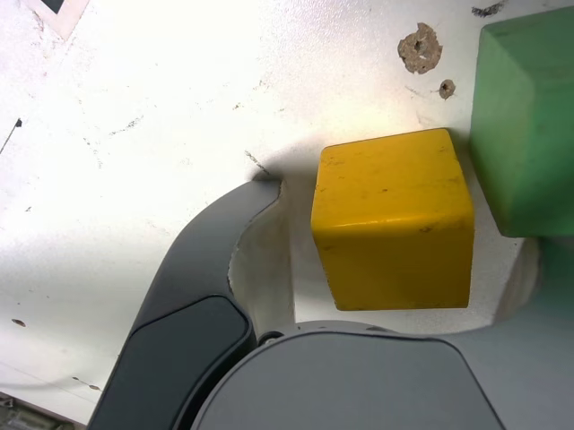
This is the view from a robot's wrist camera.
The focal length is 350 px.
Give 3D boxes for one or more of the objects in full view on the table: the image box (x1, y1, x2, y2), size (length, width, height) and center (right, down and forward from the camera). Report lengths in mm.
yellow cube: [311, 129, 474, 311]; [39, 37, 41]; [32, 1, 111] mm

